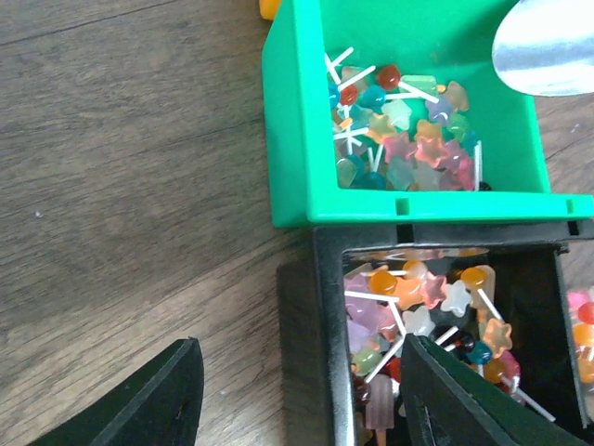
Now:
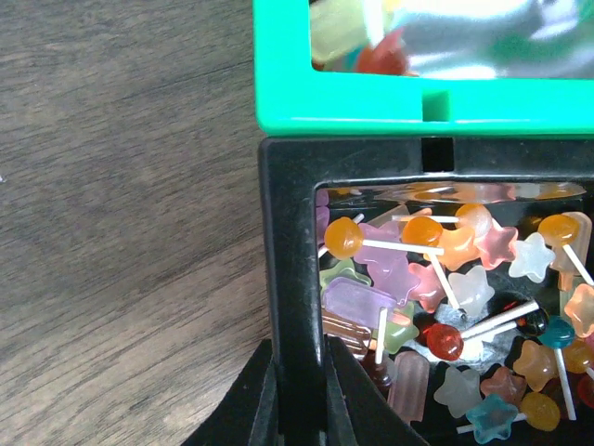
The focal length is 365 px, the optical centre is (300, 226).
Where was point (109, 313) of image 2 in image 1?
[125, 321]
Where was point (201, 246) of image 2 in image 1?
[200, 264]
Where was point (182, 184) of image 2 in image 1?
[184, 217]
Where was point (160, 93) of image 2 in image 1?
[166, 149]
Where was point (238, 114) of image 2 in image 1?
[225, 165]
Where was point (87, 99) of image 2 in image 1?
[110, 153]
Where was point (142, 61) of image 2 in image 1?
[153, 126]
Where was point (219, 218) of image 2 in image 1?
[213, 242]
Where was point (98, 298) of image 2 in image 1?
[116, 309]
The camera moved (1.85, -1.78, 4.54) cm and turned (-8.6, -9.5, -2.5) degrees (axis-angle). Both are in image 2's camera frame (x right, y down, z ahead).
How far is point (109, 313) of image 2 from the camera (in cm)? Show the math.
In image 1: (125, 321)
Lens distortion: small
Corrected for the turn = (125, 321) rotated by (8.6, 9.5, 2.5) degrees = (195, 254)
Shift in x = 195 - 109 = 86 px
Pixels from centre = 195 - 300 = -105 px
Depth = (focal length * move right - pixels from centre * move ahead) / shift = (365 * 1.85 - (-105) * 4.54) / 86 = (675.25 - (-476.7)) / 86 = 1151.95 / 86 = 13.4 cm
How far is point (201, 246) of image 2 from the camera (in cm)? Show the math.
In image 1: (200, 264)
Lens distortion: small
Corrected for the turn = (200, 264) rotated by (8.6, 9.5, 2.5) degrees = (263, 206)
Shift in x = 263 - 201 = 62 px
Pixels from centre = 263 - 300 = -37 px
Depth = (focal length * move right - pixels from centre * move ahead) / shift = (365 * 1.85 - (-37) * 4.54) / 62 = (675.25 - (-167.98)) / 62 = 843.23 / 62 = 13.6 cm
